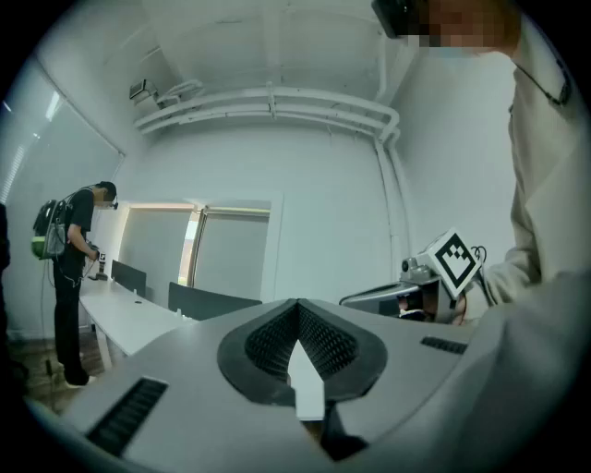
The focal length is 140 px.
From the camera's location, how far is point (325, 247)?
107.3 centimetres

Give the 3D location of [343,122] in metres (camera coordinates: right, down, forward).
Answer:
(0.557, -1.279, 1.328)

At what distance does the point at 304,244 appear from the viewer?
107.1 cm

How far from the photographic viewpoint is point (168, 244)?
44.94 inches

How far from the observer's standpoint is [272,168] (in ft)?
4.103

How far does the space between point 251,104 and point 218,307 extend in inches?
74.43

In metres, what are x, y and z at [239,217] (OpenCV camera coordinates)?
(-0.545, -0.146, 1.297)

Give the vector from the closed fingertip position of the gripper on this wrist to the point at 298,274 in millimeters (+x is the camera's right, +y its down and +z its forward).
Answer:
(13, 260, 898)

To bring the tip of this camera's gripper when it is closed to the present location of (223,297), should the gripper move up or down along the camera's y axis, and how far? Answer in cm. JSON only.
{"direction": "down", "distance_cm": 39.6}

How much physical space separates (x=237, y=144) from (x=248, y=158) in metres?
0.285

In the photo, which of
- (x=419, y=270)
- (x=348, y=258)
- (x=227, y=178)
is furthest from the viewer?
(x=227, y=178)

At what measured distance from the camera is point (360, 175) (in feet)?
4.208

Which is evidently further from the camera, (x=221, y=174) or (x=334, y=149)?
(x=334, y=149)

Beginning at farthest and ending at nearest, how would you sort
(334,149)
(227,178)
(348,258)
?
1. (334,149)
2. (227,178)
3. (348,258)

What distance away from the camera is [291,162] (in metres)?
1.281

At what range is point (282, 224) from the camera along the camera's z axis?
1.105 m

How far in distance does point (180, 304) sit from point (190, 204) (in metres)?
0.954

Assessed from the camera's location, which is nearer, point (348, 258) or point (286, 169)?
point (348, 258)

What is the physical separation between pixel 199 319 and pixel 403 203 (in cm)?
205.6

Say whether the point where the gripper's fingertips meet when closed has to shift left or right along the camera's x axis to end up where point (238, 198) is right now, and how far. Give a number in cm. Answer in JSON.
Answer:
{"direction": "left", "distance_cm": 50.4}

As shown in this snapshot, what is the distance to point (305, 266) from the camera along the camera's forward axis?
3.364 feet

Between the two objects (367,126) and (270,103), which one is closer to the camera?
(270,103)

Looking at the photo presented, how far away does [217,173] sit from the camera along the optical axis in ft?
3.994

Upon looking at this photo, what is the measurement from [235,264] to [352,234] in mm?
1042

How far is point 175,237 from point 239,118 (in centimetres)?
164.3

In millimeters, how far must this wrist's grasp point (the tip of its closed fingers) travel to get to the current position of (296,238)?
969

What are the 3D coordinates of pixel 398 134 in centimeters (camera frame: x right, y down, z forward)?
(120.3, -115.4, 122.0)
